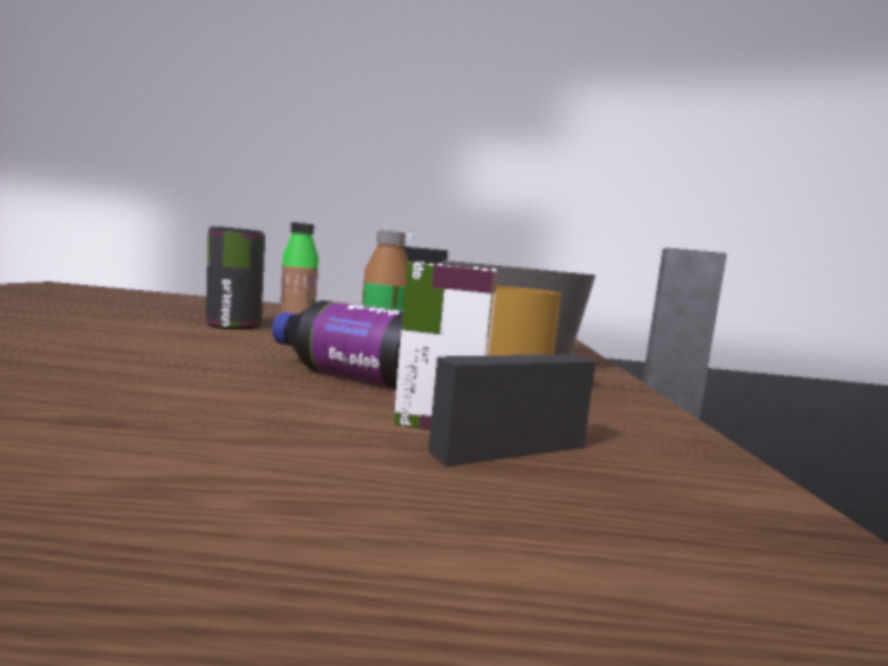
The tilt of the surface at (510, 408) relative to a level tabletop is 90 deg.
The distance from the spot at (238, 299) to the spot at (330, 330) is 25.7 cm.
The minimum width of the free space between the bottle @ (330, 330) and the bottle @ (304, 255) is 17.5 cm.
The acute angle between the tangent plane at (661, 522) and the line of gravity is 90 deg.
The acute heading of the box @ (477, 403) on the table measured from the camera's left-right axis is 29 deg.
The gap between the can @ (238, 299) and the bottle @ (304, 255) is 2.2 cm.
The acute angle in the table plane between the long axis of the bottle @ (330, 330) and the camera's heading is 65 deg.
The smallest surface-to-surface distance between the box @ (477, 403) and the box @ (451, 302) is 1.4 cm.
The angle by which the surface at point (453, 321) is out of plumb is 0 deg.
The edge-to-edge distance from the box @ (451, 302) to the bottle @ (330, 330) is 3.7 cm.
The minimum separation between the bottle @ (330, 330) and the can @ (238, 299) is 16.9 cm.
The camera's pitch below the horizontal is 8 deg.
